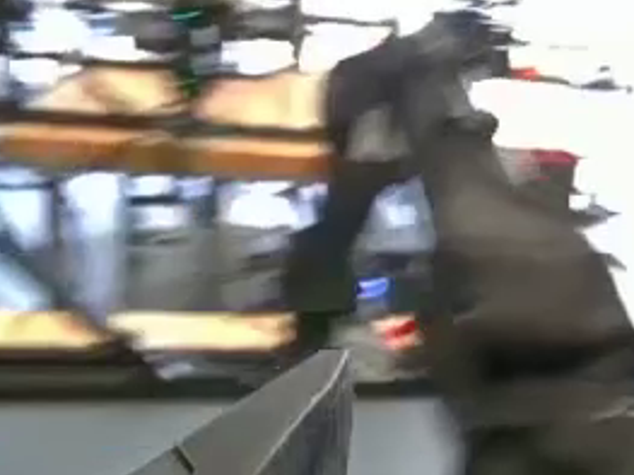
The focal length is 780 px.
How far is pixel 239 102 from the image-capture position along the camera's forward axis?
6.829 ft

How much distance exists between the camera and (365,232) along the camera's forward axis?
607 millimetres

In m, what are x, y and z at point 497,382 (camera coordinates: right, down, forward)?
(0.057, 0.046, 0.244)

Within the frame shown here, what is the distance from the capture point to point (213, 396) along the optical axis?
0.804 metres

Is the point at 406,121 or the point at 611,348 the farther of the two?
the point at 406,121

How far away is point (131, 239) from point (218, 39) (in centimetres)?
164.0

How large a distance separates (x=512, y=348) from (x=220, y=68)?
172.4 centimetres

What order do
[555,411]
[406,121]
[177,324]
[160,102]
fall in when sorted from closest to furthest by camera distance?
[555,411] → [406,121] → [177,324] → [160,102]

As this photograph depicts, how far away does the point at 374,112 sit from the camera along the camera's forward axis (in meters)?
0.428

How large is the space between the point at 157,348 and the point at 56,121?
1.242m

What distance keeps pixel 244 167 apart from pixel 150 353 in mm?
1055

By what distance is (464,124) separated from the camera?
35.5 cm

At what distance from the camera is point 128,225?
10.916ft

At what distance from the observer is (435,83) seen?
14.91 inches

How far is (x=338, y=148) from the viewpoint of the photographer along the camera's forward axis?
471 millimetres

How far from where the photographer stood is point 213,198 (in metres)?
3.355

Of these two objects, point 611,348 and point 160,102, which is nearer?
point 611,348

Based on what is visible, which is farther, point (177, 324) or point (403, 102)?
point (177, 324)

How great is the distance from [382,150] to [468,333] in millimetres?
227

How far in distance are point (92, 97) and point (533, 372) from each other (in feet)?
6.419

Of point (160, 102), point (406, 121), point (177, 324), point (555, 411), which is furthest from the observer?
point (160, 102)

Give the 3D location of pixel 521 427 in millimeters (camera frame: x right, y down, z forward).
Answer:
(62, 58, 232)

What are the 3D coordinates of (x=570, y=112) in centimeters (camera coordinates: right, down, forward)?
(147.9, -73.9, 447.1)
